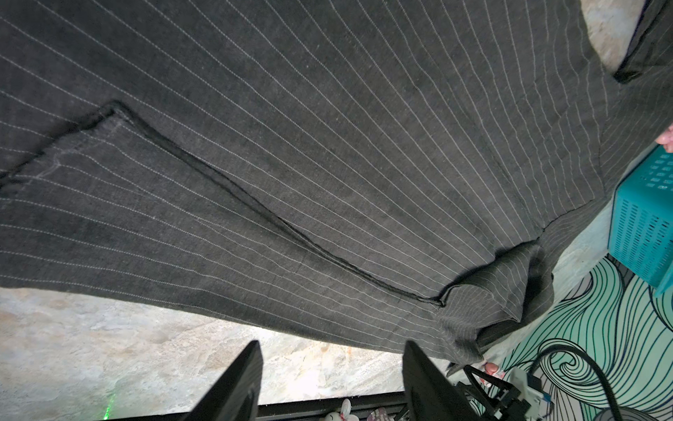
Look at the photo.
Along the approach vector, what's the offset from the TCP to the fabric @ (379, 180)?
About 12.5cm.
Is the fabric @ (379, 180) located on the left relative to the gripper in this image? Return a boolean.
False
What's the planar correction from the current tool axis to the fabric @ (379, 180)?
Right: 4.2cm, up: 2.5cm.
